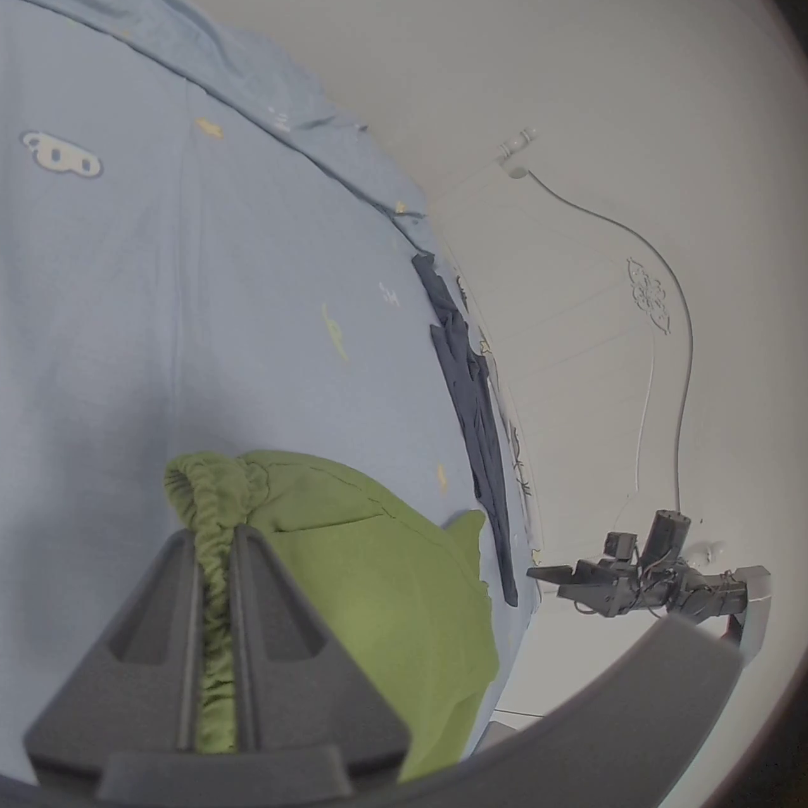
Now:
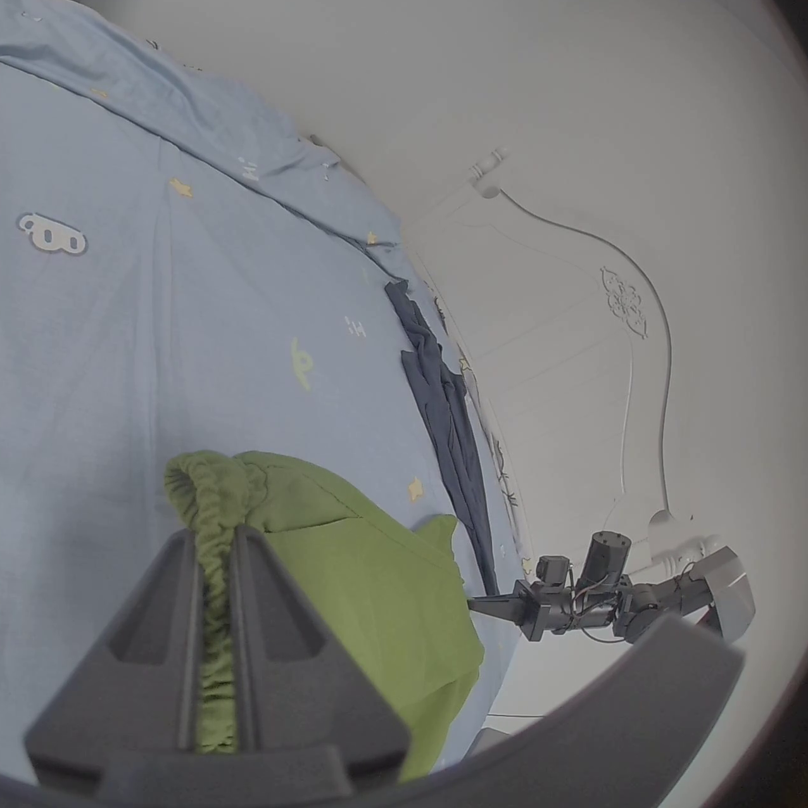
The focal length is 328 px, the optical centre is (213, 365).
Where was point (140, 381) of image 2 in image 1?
[168, 325]
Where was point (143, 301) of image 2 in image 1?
[171, 235]
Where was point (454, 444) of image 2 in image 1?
[479, 426]
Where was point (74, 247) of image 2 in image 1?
[86, 170]
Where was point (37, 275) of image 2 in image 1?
[46, 194]
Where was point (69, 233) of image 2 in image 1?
[81, 155]
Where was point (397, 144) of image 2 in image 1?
[422, 118]
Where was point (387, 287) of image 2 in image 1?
[415, 260]
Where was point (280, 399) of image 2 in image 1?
[322, 360]
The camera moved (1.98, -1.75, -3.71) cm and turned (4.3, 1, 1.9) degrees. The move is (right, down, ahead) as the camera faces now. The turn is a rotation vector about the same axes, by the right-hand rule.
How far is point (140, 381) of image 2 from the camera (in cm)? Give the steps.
Match in image 1: (168, 325)
Lens distortion: small
Corrected for the turn = (168, 325) rotated by (-4.3, -1, -1.9) degrees = (162, 351)
Parallax in y = 351 - 381 = -30 px
Pixels from centre = 351 - 365 = -14 px
Depth = (focal length * move down - pixels from centre * move ahead) / parallax = (328 * (-1.75) - (-14) * (-3.71)) / (-30) = (-574 - 51.94) / (-30) = -625.94 / (-30) = 20.9 cm
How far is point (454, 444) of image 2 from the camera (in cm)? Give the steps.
Match in image 1: (479, 426)
Lens distortion: too large to triangulate
Depth ~ 50.1 cm
